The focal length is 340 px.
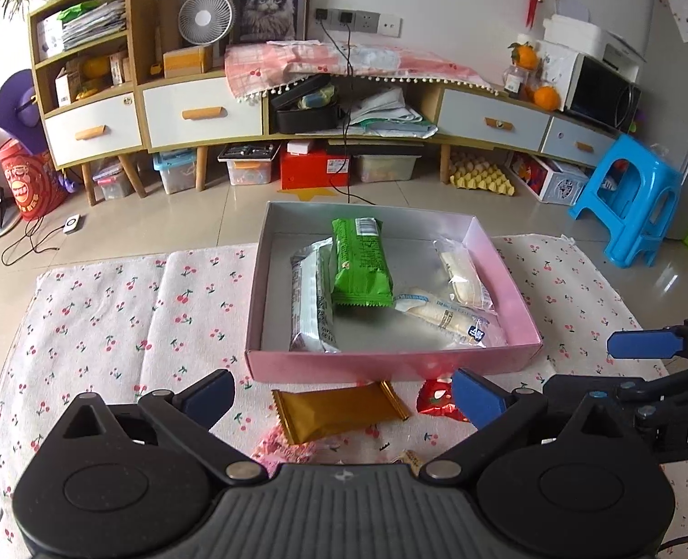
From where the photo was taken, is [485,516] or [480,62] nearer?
[485,516]

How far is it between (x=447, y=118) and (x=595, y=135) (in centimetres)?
73.7

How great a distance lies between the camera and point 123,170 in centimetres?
94.5

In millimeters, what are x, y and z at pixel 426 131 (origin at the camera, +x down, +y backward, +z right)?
(-471, -982, 260)

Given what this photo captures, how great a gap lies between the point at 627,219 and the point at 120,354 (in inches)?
57.69

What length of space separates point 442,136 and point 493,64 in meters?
0.49

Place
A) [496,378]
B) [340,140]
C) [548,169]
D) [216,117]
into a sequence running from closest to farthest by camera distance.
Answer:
[496,378], [216,117], [340,140], [548,169]

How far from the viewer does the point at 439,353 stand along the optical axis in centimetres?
24.4

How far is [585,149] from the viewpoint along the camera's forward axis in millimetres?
1095

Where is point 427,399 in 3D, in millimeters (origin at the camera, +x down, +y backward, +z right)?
(98, -260, 68)

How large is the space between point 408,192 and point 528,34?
903 mm

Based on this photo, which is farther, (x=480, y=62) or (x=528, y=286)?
(x=480, y=62)

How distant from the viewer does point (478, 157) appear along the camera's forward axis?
4.393 ft

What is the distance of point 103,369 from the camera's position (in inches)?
9.65

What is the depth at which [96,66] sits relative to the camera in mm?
728

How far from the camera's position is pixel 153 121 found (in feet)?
2.69

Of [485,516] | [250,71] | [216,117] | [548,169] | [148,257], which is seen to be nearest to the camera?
[485,516]

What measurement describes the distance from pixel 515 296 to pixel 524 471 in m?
0.29

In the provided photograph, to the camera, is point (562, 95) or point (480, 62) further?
point (480, 62)

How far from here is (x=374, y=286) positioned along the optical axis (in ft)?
1.00

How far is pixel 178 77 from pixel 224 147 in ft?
0.98

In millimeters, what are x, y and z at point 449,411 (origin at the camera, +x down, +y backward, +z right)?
(101, -238, 81)

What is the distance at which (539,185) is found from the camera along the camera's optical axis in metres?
1.23
